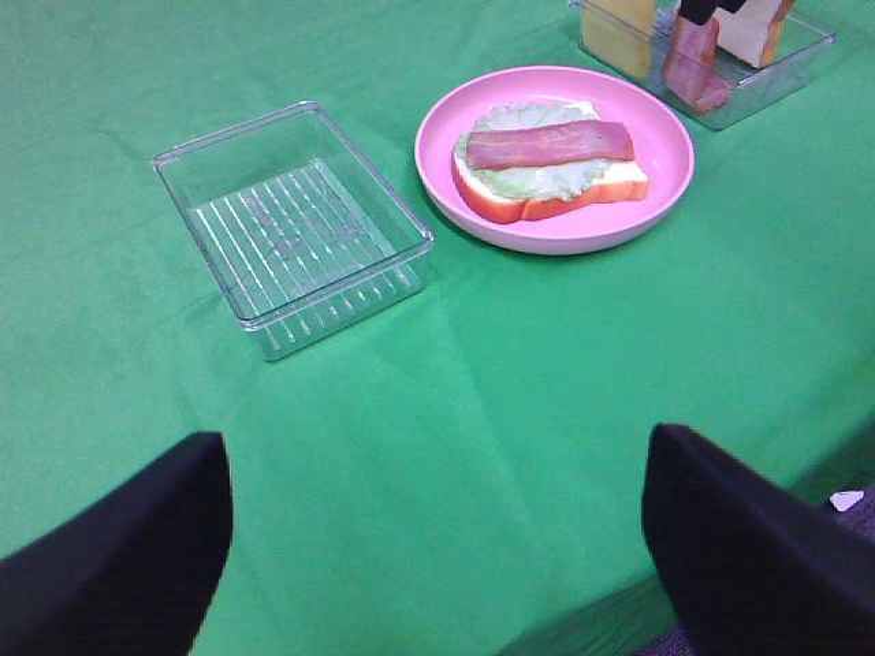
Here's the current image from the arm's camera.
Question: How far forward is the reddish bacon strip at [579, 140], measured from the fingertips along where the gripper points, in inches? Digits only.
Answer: 16.6

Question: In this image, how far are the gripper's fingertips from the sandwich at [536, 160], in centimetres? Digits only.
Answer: 42.0

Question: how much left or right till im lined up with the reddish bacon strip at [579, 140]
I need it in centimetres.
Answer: right: 11.6

